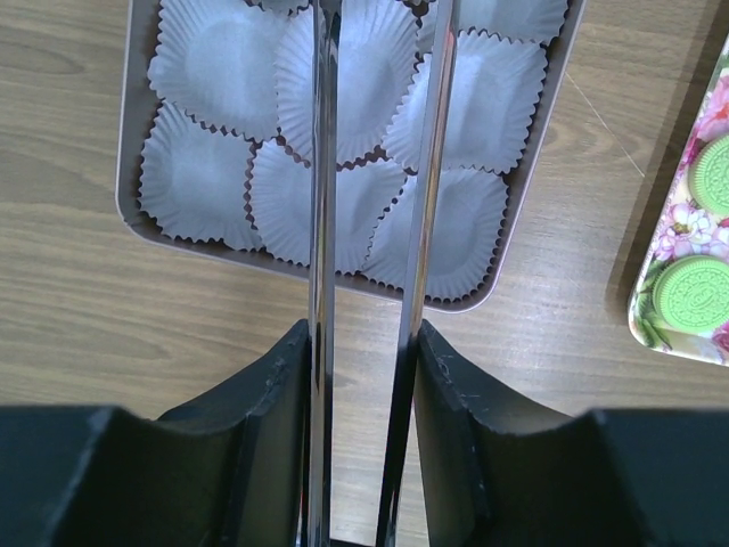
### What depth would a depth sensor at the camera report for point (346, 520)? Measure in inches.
12.5 inches

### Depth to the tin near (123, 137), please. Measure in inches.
7.9 inches

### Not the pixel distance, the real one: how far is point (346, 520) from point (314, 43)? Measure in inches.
12.0 inches

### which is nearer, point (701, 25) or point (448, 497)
point (448, 497)

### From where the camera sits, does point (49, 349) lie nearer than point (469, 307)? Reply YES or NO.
NO

